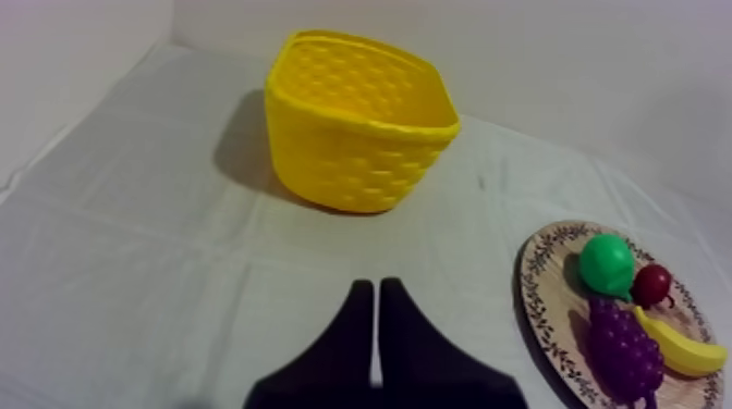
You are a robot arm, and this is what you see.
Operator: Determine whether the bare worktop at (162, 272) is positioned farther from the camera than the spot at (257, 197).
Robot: No.
